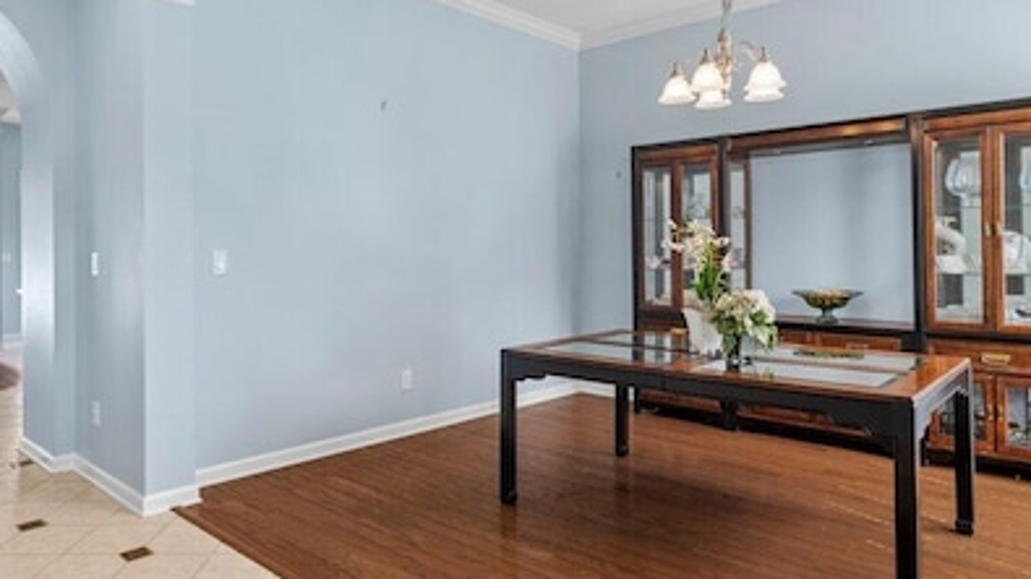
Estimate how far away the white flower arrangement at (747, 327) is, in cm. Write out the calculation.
Endpoints: (709, 320), (776, 320)
Physical size ~ 27.2 cm
Apparent size = 776 - 709 = 67 px
Focal length ~ 720 px
Distance from the camera = focal length * physical size / apparent size = 720 * 27.2 / 67 = 292.3 cm
